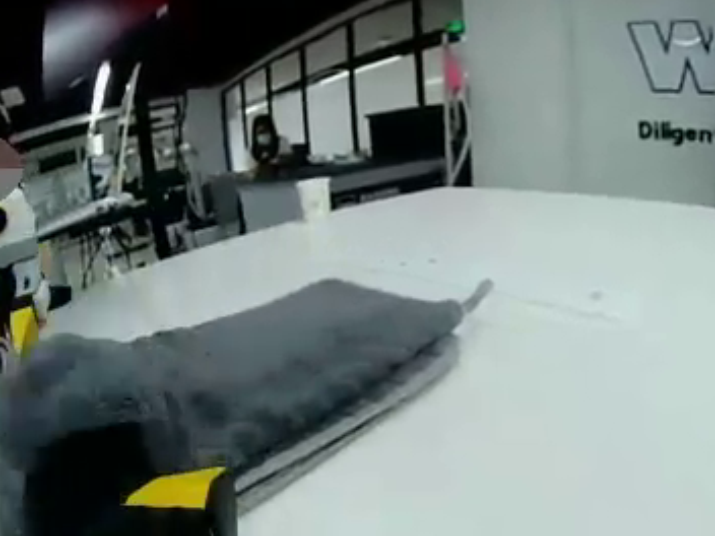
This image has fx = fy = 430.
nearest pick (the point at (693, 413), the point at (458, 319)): the point at (693, 413)
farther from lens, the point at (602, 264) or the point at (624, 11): the point at (624, 11)
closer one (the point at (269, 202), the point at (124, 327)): the point at (124, 327)
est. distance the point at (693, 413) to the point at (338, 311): 250 millimetres
